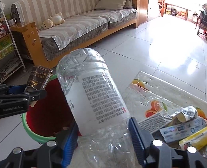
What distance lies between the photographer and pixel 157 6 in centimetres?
255.0

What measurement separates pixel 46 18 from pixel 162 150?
5.172ft

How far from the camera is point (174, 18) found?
3054 millimetres

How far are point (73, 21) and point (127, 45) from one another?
73.2cm

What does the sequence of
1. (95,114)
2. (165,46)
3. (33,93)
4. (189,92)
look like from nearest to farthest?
(95,114), (33,93), (189,92), (165,46)

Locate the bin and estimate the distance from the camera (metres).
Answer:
(40, 137), 0.229 metres

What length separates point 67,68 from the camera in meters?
0.113

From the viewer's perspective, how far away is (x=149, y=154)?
0.210ft

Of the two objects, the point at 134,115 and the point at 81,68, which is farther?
the point at 134,115

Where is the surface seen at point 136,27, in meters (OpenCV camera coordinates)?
(0.606, -1.058, 2.024)

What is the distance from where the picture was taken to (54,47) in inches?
35.23

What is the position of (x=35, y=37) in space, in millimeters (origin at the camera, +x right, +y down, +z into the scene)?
(-509, -357, 760)

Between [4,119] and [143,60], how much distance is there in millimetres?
1514

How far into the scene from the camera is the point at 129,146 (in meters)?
0.097

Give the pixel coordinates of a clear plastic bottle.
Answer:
(93, 96)

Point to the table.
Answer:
[144,92]

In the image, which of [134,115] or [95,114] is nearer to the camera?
[95,114]

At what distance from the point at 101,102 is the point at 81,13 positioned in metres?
1.841

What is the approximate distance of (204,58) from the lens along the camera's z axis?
132.4cm

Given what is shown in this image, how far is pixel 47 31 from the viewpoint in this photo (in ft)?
3.506
